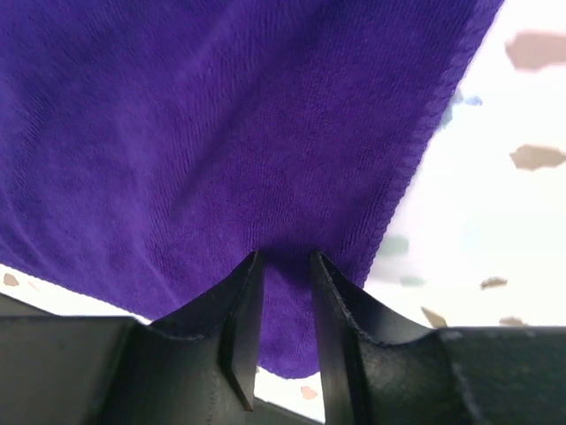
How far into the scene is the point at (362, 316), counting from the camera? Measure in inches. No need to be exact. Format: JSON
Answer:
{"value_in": 3}
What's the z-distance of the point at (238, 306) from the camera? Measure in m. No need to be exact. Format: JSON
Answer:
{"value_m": 0.09}
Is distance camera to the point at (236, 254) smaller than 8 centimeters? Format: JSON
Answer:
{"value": false}
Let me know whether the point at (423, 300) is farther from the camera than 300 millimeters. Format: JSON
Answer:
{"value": false}
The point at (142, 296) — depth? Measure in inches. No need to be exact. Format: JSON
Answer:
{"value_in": 8}
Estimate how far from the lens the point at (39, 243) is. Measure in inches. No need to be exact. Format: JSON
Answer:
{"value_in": 7}
